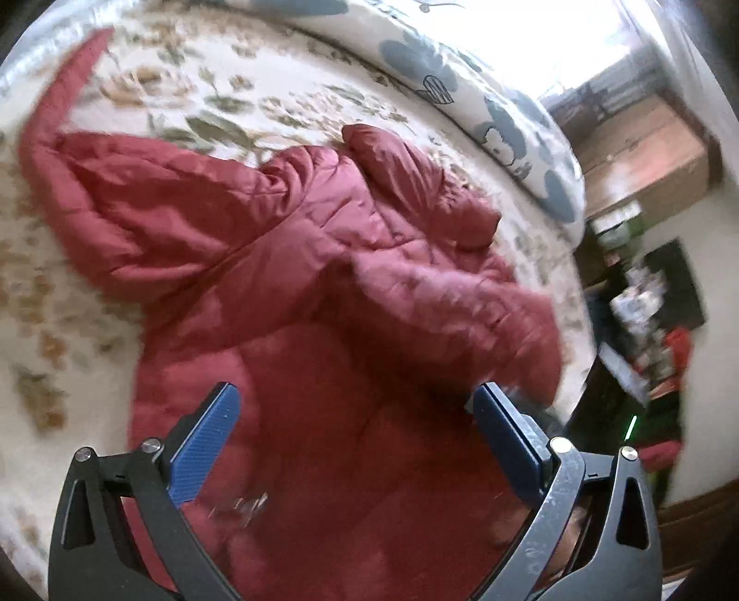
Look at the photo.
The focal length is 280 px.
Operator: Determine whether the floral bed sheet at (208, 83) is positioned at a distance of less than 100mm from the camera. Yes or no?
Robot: No
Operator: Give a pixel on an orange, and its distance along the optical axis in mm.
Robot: Not in the image
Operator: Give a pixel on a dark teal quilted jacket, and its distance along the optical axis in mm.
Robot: Not in this picture
